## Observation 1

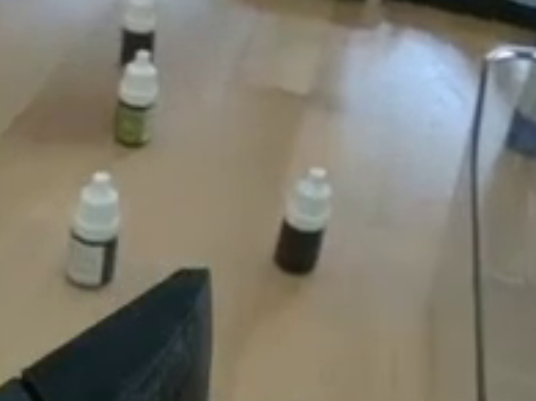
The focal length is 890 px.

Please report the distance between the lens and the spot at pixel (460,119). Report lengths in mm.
544
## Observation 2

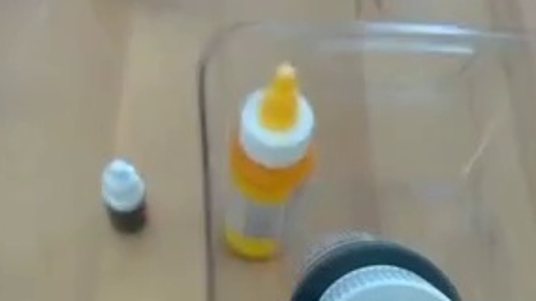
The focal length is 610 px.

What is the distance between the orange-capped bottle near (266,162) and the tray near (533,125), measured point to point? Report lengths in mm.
223
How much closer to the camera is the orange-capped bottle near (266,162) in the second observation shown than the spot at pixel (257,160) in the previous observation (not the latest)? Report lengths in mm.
229
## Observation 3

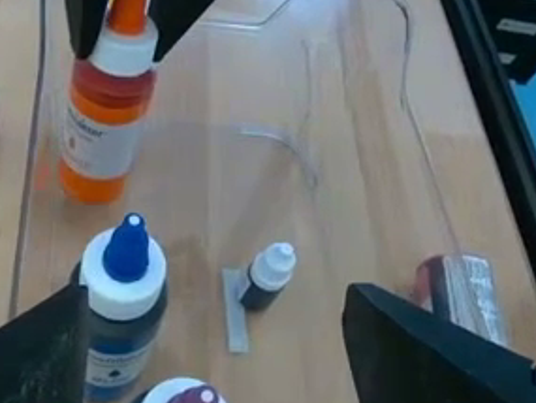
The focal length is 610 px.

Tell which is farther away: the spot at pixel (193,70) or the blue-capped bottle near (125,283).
spot at pixel (193,70)
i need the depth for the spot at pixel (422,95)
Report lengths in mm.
446
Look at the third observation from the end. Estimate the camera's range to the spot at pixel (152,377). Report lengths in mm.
80
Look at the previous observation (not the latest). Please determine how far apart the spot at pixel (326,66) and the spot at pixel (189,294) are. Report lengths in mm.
169
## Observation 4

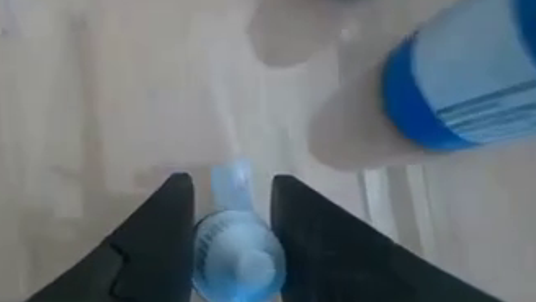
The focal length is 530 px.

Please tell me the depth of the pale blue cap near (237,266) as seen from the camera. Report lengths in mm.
91
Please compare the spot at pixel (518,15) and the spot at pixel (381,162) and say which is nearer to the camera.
spot at pixel (518,15)
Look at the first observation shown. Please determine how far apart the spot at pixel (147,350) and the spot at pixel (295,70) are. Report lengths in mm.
484
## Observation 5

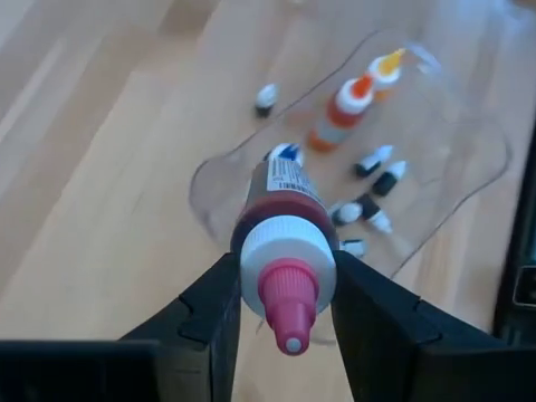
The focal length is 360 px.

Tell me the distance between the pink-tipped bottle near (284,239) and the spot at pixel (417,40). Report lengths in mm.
486
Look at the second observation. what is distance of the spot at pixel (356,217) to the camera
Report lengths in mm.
325
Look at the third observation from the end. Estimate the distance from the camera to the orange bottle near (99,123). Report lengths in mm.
248
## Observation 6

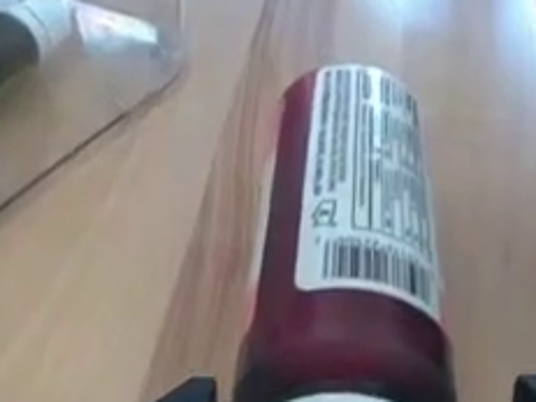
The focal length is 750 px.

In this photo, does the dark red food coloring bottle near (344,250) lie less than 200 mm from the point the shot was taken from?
yes
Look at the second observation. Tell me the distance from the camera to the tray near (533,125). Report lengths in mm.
377
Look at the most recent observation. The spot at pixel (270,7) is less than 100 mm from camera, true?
no
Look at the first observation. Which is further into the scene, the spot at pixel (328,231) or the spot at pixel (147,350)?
spot at pixel (328,231)
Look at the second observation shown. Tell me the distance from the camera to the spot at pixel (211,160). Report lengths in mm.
336
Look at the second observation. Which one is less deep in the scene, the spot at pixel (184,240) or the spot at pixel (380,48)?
spot at pixel (184,240)
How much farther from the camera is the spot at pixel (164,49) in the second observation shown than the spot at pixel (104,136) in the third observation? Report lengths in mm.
122
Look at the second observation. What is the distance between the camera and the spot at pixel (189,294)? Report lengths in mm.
291
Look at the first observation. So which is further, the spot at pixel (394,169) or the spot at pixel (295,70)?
spot at pixel (295,70)
